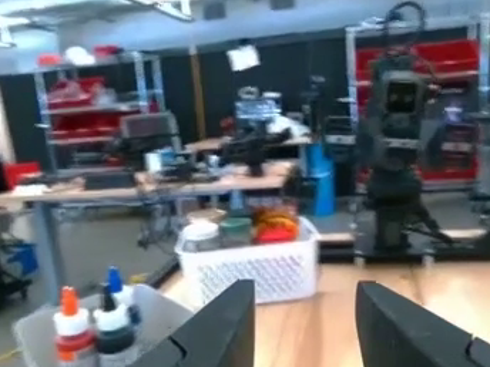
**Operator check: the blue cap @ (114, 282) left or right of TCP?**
left

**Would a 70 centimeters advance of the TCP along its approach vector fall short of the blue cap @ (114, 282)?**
nope

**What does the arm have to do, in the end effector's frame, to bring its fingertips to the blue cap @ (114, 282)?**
15.9 centimeters left, 15.2 centimeters down and 30.8 centimeters forward

